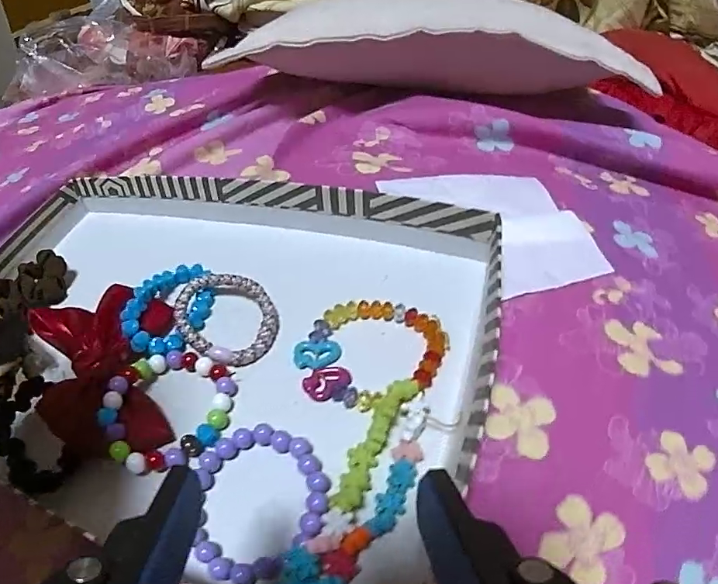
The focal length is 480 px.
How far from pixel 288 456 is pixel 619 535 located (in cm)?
15.5

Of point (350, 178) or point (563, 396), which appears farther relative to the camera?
point (350, 178)

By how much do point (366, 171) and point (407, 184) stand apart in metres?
0.04

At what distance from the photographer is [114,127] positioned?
1.679ft

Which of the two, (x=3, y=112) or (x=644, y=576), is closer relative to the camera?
(x=644, y=576)

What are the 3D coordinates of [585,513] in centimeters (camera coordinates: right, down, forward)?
(10.2, 9.2, 17.4)

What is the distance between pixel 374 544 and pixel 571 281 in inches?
7.80

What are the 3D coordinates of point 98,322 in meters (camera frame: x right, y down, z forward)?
(-0.143, 0.014, 0.234)

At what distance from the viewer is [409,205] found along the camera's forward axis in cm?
27.8

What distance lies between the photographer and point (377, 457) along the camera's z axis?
0.20 m

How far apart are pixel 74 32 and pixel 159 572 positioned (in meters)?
1.05

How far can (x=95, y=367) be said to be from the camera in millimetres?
212

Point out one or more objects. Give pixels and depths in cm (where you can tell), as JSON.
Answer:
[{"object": "purple bracelet", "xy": [260, 504]}, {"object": "pink bedspread", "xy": [714, 368]}, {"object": "striped tray", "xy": [491, 322], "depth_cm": 21.3}]

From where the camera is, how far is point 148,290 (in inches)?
10.02

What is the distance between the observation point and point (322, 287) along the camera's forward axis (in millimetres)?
274

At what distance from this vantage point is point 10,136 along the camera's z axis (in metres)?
0.56

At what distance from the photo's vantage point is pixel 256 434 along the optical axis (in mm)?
199

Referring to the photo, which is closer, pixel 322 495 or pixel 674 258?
pixel 322 495
